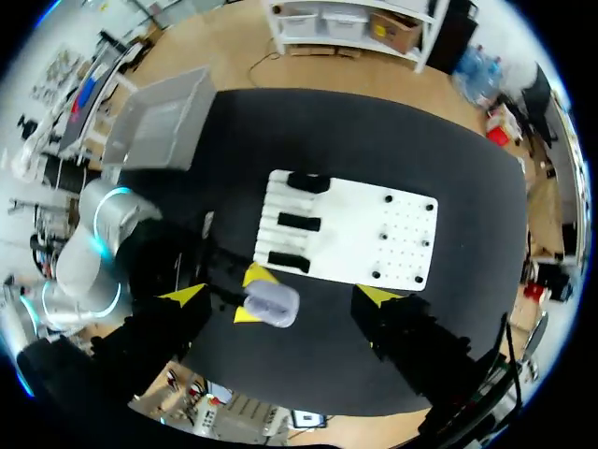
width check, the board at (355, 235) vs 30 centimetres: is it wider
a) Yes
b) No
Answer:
b) No
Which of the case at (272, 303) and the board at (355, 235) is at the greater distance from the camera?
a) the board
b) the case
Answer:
a) the board
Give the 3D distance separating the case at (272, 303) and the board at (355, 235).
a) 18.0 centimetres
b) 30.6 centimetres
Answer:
a) 18.0 centimetres
